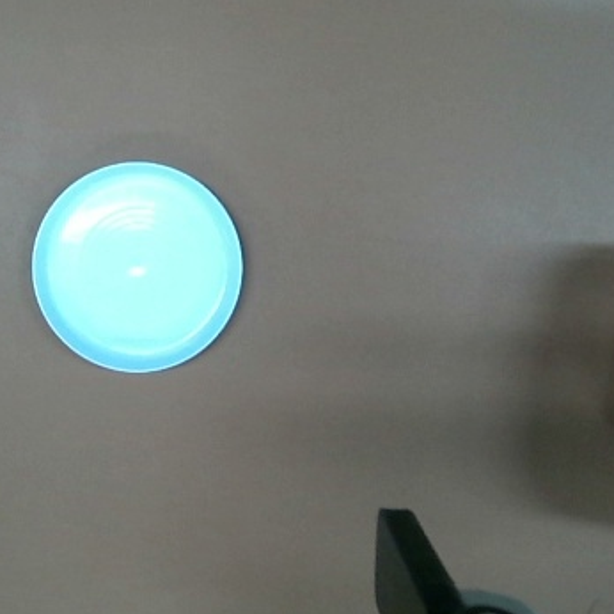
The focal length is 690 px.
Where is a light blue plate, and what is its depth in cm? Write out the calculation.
Position in the image: (137, 254)
Opposite edges: (32, 267), (242, 267)
Size in pixels = 242 − 32 = 210 px
Physical size ≈ 18.7 cm
Distance from the camera = focal length × physical size ÷ size in pixels = 690 × 18.7 ÷ 210 = 61.4 cm
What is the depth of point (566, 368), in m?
0.63
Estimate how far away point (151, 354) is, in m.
0.62
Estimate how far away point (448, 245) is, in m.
0.63
